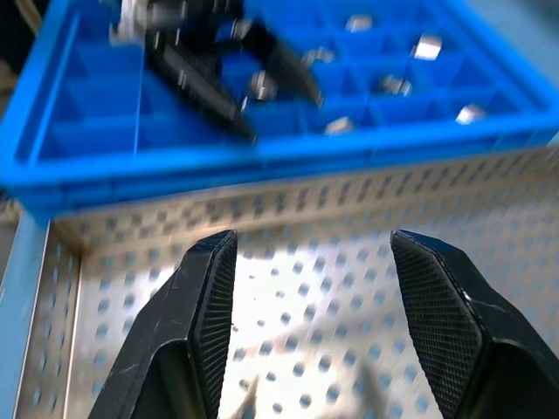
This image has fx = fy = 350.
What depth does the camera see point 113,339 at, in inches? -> The depth is 7.3 inches.
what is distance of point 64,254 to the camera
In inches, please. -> Maybe 7.6 inches.
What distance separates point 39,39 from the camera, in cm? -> Depth: 25.6 centimetres.
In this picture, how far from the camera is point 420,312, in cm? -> I'd say 8.3 centimetres.
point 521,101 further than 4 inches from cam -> yes
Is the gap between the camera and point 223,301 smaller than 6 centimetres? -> no
